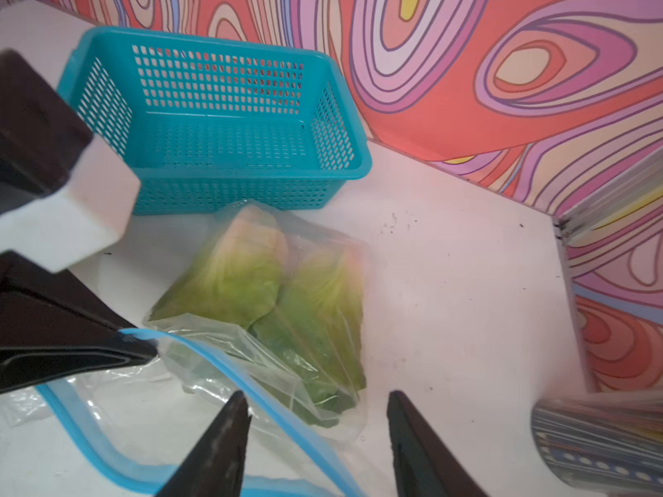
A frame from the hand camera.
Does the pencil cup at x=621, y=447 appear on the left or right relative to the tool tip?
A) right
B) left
A
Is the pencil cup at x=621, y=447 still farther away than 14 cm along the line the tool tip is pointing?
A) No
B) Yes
A
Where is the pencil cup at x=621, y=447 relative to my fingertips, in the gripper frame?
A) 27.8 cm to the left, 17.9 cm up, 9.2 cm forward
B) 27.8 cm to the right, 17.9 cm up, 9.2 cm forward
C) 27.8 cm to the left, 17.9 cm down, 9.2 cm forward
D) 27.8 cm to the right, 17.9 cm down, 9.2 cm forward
D
